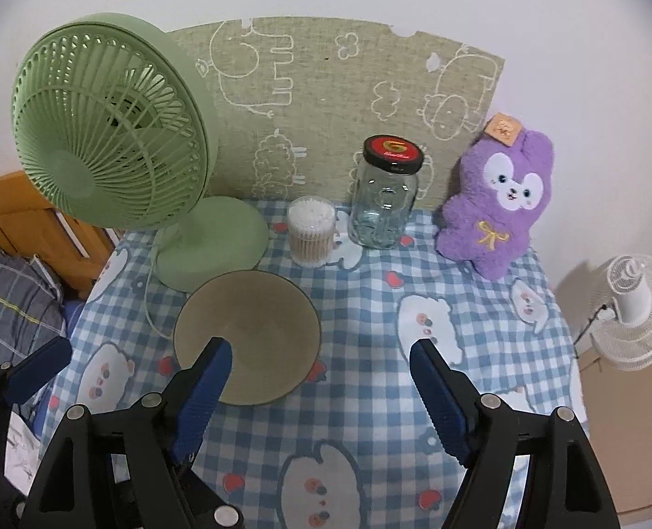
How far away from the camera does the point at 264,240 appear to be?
37.9 centimetres

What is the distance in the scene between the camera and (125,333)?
0.278 m

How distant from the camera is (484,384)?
0.265 metres

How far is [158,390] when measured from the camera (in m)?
0.242

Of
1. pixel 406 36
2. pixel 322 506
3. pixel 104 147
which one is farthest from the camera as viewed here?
pixel 406 36

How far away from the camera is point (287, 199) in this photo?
0.444 metres

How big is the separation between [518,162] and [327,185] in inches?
10.95

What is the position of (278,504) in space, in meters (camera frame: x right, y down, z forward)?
(-0.041, 0.215, 0.186)

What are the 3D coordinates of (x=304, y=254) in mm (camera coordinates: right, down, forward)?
(-26, -12, 343)

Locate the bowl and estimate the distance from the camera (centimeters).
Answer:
(248,335), 26.5 centimeters

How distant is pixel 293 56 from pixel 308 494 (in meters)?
0.463

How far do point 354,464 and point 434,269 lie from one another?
26.5cm

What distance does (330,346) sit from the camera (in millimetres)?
292

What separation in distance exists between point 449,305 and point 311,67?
34.1cm

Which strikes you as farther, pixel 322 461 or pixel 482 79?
pixel 482 79

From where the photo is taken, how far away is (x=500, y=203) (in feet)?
0.998

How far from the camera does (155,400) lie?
2.67 inches

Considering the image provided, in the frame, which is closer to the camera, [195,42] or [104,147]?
[104,147]
